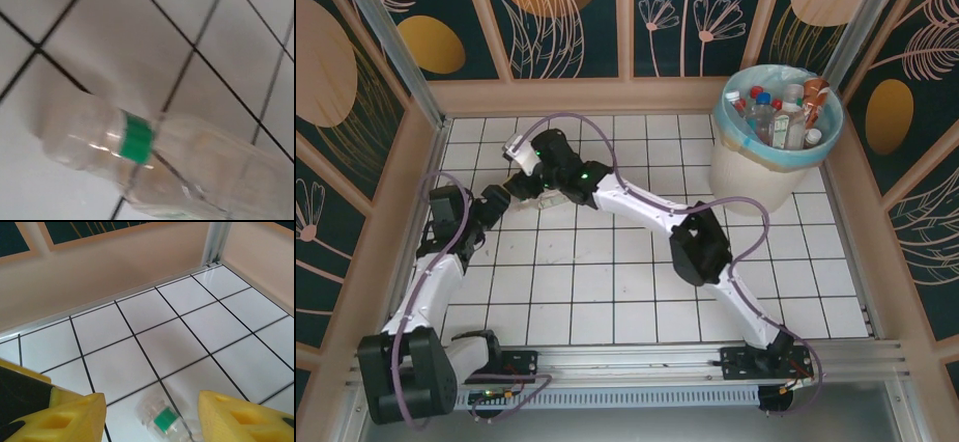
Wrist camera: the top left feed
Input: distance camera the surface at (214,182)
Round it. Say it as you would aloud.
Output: Twenty-six centimetres.
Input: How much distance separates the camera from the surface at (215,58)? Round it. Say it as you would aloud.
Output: Thirty-five centimetres.
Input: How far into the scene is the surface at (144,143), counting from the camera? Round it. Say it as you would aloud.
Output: Twenty-one centimetres.
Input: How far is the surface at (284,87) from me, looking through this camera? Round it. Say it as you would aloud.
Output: Forty-one centimetres.
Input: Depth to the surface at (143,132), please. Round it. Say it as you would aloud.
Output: Twenty-one centimetres.
